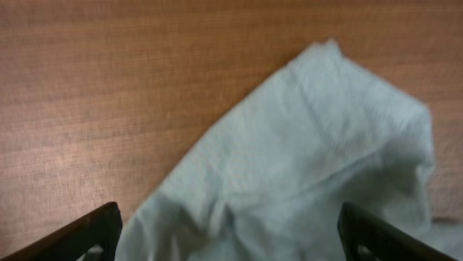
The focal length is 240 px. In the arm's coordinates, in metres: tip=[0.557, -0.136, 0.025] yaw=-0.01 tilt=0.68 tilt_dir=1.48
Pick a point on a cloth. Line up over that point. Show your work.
Cloth: pixel (320, 144)
Spot straight below the gripper: (225, 206)
Offset right in the picture ≈ 0.055 m
Offset up in the picture ≈ 0.036 m
Picture right, in the arm's axes = (cos(yaw), sin(yaw)) = (cos(-0.01), sin(-0.01)) = (1.000, -0.010)
Picture up, in the arm's axes = (-sin(yaw), cos(yaw)) = (0.010, 1.000)
Move = offset right * picture right + offset up * picture up = 0.055 * (1.000, -0.010) + 0.036 * (0.010, 1.000) = (0.055, 0.035) m
New position = tip + move = (0.557, -0.136) + (0.055, 0.035) = (0.612, -0.101) m
Length of the move = sqrt(0.055^2 + 0.035^2) = 0.065 m
Lined up before moving (within 0.02 m)? 0.065 >= 0.02, so no
